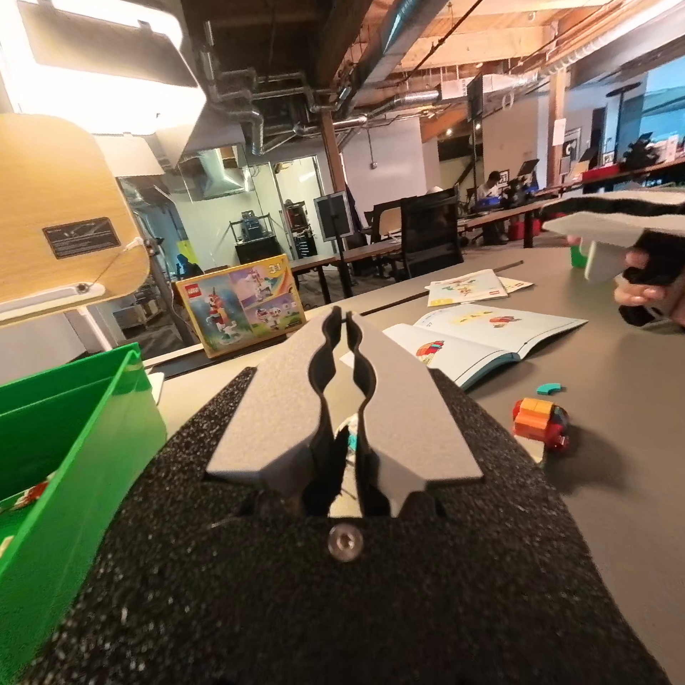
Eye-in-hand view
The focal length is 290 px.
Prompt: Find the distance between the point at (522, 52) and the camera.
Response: Around 4.91 meters.

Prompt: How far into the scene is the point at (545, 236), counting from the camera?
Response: Around 4.81 meters.

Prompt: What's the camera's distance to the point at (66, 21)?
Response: Around 0.33 meters.

